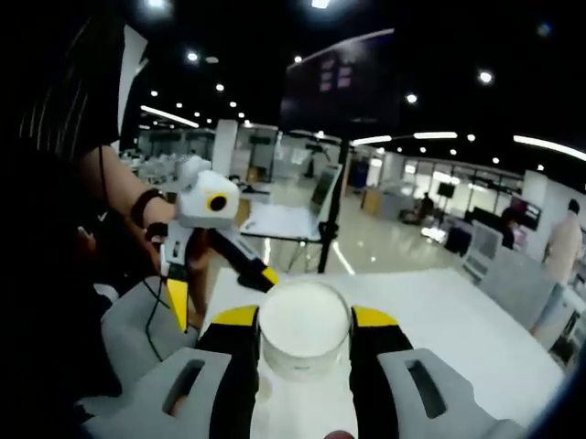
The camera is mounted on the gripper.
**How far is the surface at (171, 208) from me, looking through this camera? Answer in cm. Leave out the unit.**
24.5

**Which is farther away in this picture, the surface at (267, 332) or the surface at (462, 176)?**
surface at (462, 176)

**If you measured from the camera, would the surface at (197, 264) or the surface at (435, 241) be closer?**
surface at (197, 264)

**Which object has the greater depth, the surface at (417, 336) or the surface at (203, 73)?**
surface at (203, 73)

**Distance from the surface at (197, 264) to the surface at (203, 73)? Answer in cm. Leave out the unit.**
411.9

